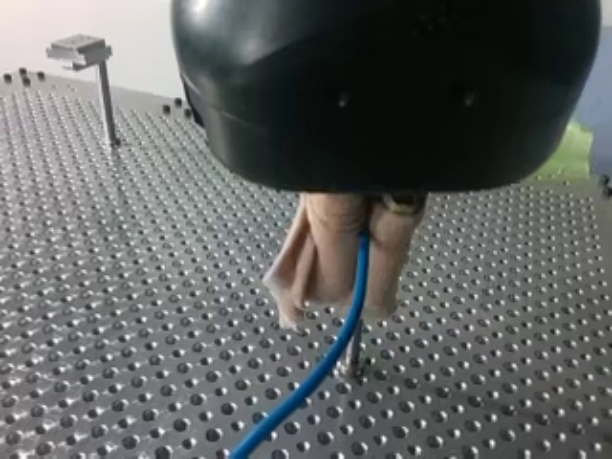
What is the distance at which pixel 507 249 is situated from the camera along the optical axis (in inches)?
20.59

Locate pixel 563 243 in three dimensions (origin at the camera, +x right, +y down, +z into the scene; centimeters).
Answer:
(24.0, 1.3, 53.8)

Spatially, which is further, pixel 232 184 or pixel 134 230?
pixel 232 184

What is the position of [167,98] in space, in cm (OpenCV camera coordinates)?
(-18.4, -17.4, 78.4)

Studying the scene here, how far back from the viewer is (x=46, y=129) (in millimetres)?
678

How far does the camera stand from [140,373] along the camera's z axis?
0.371m

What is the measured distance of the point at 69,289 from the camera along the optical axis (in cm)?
43.8

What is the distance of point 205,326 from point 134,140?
328 mm

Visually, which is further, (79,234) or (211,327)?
(79,234)

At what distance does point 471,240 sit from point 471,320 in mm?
117

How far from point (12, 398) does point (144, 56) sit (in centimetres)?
103.5

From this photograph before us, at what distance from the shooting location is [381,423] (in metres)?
0.349

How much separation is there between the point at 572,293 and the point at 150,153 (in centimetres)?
44.4

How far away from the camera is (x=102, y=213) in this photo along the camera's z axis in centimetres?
53.2

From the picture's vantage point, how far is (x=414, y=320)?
0.431 m

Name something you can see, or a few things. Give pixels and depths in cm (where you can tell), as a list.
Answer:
- blue cable (320, 377)
- perforated table (52, 287): 43.7 cm
- thin post (352, 362): 37.7 cm
- clip post (106, 90): 62.3 cm

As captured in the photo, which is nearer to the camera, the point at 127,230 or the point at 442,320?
the point at 442,320

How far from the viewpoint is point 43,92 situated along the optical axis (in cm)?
77.4
